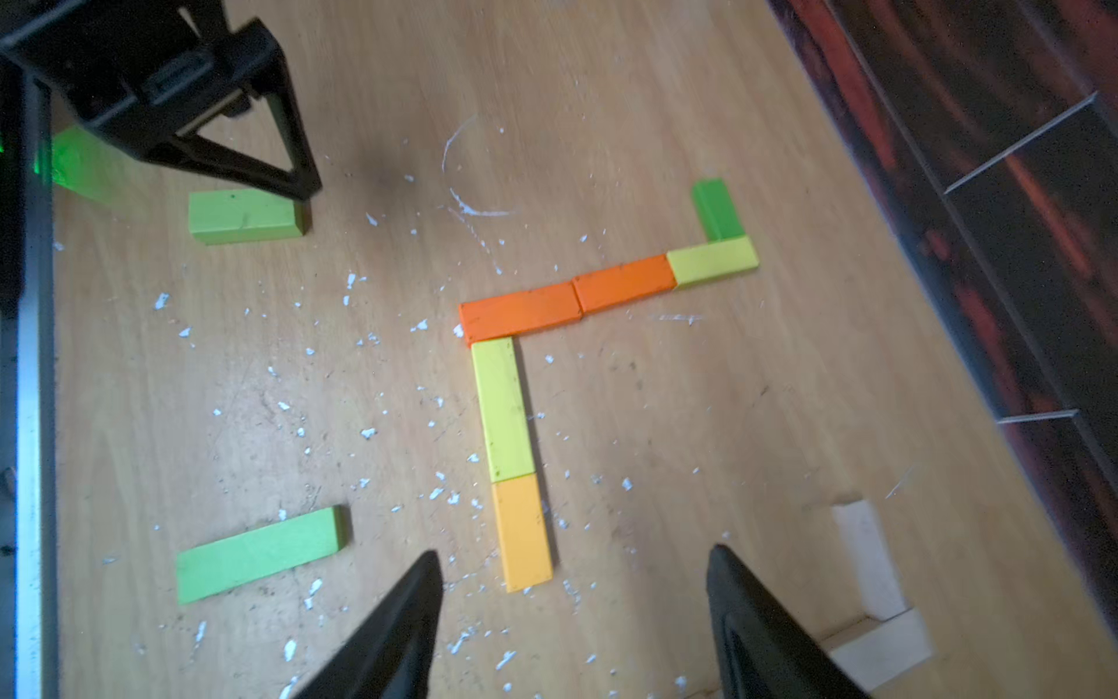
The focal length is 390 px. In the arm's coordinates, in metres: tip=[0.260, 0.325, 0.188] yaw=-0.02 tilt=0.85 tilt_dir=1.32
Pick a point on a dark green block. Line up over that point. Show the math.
Dark green block: pixel (716, 209)
Spot straight below the gripper: (501, 528)
Gap right in the image ≈ 0.184 m
Gap up in the image ≈ 0.256 m
Image right, in the arm's axes = (cos(yaw), sin(yaw)) = (cos(-0.02), sin(-0.02)) = (1.000, -0.020)
Image up, in the arm's axes = (-sin(yaw), cos(yaw)) = (0.020, 1.000)
Move = gap right × image right + gap up × image up = 0.184 × (1.000, -0.020) + 0.256 × (0.020, 1.000) = (0.189, 0.252) m
Target = tip + move = (0.260, 0.325) + (0.189, 0.252) = (0.449, 0.577) m
Distance to move = √(0.189² + 0.252²) = 0.315 m
Lined up before moving (within 0.02 m)? 0.315 ≥ 0.02, so no
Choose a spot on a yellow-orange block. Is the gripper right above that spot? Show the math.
Yellow-orange block: pixel (523, 532)
Spot straight below the gripper: (501, 528)
Gap right in the image ≈ 0.014 m
Gap up in the image ≈ -0.003 m
Image right, in the arm's axes = (cos(yaw), sin(yaw)) = (cos(-0.02), sin(-0.02)) = (1.000, -0.020)
Image up, in the arm's axes = (-sin(yaw), cos(yaw)) = (0.020, 1.000)
Move = gap right × image right + gap up × image up = 0.014 × (1.000, -0.020) + (-0.003) × (0.020, 1.000) = (0.014, -0.003) m
Target = tip + move = (0.260, 0.325) + (0.014, -0.003) = (0.274, 0.322) m
Distance to move = √(0.014² + (-0.003)²) = 0.014 m
Lined up (within 0.02 m)? 0.014 < 0.02, so yes
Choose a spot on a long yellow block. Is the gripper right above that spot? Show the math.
Long yellow block: pixel (503, 408)
Spot straight below the gripper: (501, 528)
Gap right in the image ≈ -0.003 m
Gap up in the image ≈ 0.071 m
Image right, in the arm's axes = (cos(yaw), sin(yaw)) = (cos(-0.02), sin(-0.02)) = (1.000, -0.020)
Image up, in the arm's axes = (-sin(yaw), cos(yaw)) = (0.020, 1.000)
Move = gap right × image right + gap up × image up = -0.003 × (1.000, -0.020) + 0.071 × (0.020, 1.000) = (-0.002, 0.071) m
Target = tip + move = (0.260, 0.325) + (-0.002, 0.071) = (0.258, 0.396) m
Distance to move = √((-0.002)² + 0.071²) = 0.071 m
Lined up (within 0.02 m)? 0.071 ≥ 0.02, so no
